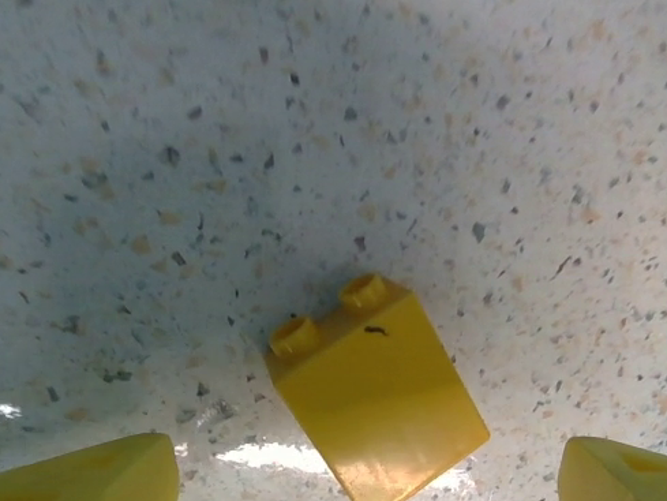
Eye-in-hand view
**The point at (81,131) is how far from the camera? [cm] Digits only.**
9.8

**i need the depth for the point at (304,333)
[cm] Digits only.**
10.1

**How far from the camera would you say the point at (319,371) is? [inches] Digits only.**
3.9

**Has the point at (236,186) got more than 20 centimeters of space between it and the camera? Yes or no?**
no

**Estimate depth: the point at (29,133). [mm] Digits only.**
96

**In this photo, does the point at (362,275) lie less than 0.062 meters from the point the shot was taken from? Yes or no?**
no

